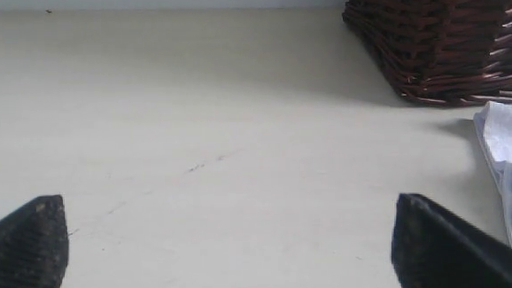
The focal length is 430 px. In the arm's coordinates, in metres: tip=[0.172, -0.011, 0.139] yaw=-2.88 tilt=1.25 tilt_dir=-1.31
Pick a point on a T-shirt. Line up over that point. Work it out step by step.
T-shirt: at (499, 138)
Going straight down, the gripper lands: below the picture
Gap right in the picture ≈ 0.248 m
Gap up in the picture ≈ 0.224 m
Picture right, in the arm's axes = (cos(yaw), sin(yaw)) = (cos(-2.88), sin(-2.88)) = (-0.966, -0.259)
Picture up, in the arm's axes = (-sin(yaw), cos(yaw)) = (0.259, -0.966)
Move = gap right × picture right + gap up × picture up = 0.248 × (-0.966, -0.259) + 0.224 × (0.259, -0.966) = (-0.182, -0.281) m
Goal = tip + move = (0.172, -0.011) + (-0.182, -0.281) = (-0.010, -0.292) m
Distance to move = √((-0.182)² + (-0.281)²) = 0.335 m
Lined up to begin with (within 0.02 m)? 0.335 ≥ 0.02, so no
